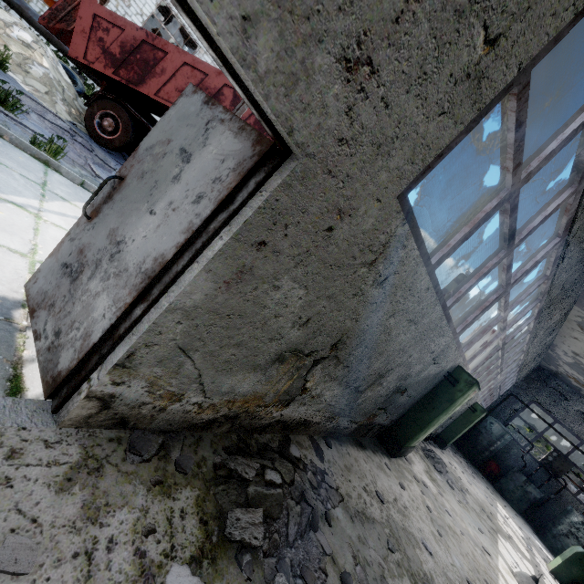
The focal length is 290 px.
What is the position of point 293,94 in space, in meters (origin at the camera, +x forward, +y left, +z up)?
(1.34, -0.01, 0.91)

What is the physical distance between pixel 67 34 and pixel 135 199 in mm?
10466

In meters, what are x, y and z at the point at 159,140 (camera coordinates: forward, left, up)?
(2.18, 0.99, 1.13)

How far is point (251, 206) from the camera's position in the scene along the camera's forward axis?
64.3 inches

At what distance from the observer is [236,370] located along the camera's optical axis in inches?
95.2

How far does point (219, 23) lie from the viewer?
1067mm

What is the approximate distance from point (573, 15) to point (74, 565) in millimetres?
4305

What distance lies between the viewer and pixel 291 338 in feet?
8.33

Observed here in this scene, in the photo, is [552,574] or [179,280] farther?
[552,574]

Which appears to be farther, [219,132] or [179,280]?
[219,132]

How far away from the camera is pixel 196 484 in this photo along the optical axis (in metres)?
2.26

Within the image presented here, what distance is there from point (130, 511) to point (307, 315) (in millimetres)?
1733

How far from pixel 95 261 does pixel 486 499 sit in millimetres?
15344

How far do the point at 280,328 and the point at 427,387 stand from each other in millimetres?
5189

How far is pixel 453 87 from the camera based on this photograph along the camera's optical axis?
1.77 m

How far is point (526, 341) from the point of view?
9.85 metres

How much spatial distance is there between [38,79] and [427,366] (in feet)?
39.3

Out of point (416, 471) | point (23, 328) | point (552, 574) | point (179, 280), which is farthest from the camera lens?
point (552, 574)

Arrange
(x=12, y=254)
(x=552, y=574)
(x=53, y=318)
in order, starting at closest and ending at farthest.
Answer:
(x=53, y=318)
(x=12, y=254)
(x=552, y=574)

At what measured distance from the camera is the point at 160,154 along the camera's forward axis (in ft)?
6.95

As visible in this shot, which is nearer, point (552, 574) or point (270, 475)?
point (270, 475)

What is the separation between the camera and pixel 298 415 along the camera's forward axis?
3648mm

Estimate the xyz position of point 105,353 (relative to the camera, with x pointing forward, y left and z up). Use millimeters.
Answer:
(1797, 1148, -379)
